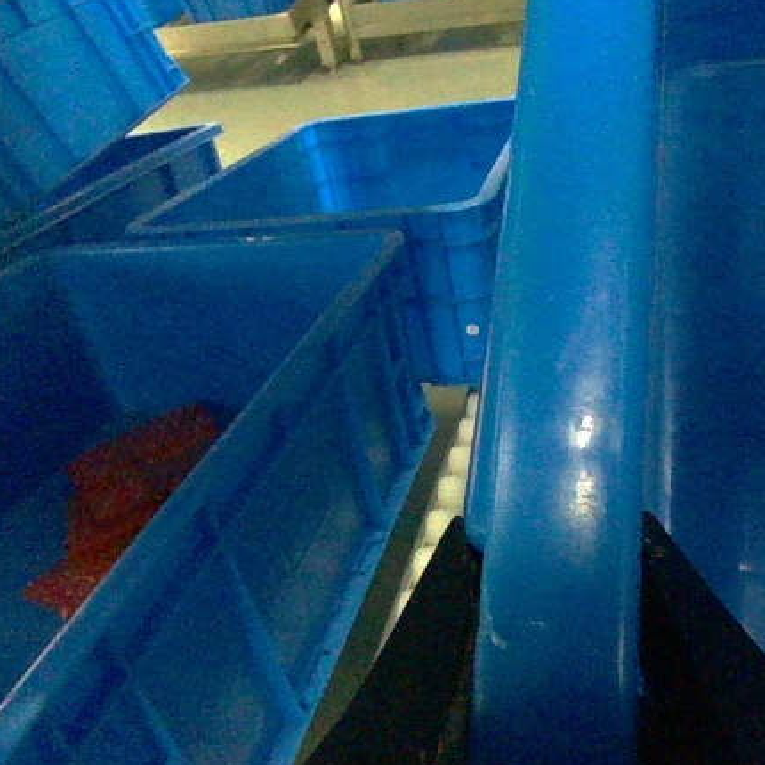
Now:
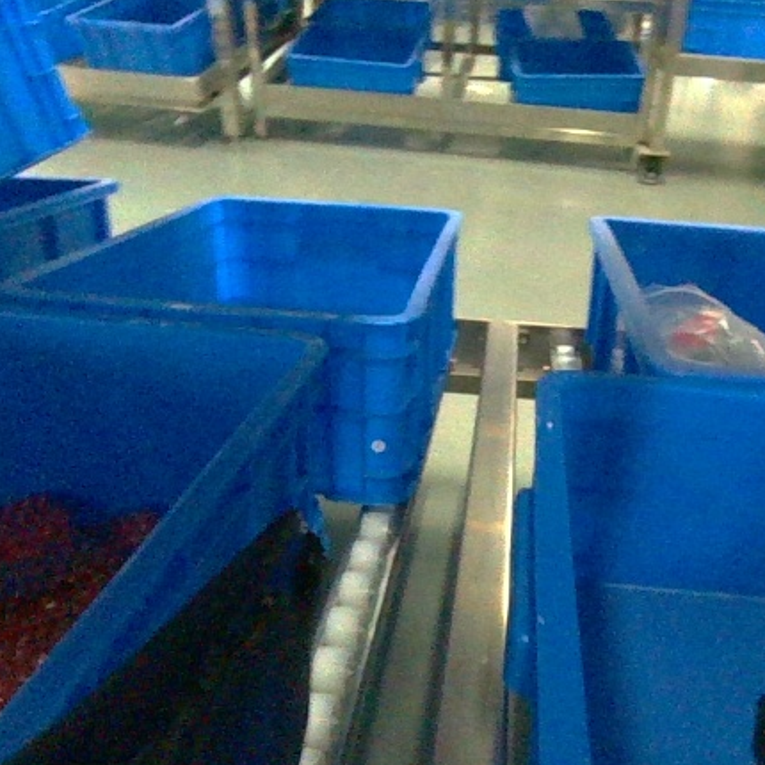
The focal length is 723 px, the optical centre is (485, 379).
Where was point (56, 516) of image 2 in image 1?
[202, 419]
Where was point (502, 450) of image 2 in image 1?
hidden
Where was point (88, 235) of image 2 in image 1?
[202, 176]
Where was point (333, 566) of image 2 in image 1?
[442, 443]
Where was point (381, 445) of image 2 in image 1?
[475, 329]
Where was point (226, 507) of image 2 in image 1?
[319, 381]
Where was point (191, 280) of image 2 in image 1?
[295, 203]
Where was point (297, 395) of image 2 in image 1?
[378, 283]
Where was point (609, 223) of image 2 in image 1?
hidden
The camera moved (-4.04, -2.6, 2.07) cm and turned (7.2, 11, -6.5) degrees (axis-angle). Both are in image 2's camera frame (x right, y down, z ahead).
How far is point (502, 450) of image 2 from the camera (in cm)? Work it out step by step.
Match in image 1: hidden, so can't triangulate
Estimated depth ≈ 67.7 cm
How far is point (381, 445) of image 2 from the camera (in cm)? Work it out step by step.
Match in image 1: (475, 329)
Lens distortion: small
With the camera's turn undone = (475, 329) rotated by (-7.2, -11, 6.5) degrees = (335, 411)
Parallax in x = 335 - 381 = -46 px
Pixels from centre = 335 - 485 = -150 px
Depth = (focal length × move right - pixels from centre × move ahead) / parallax = (723 × (-4.04) - (-150) × 2.07) / (-46) = (-2920.92 - (-310.5)) / (-46) = -2610.42 / (-46) = 56.7 cm
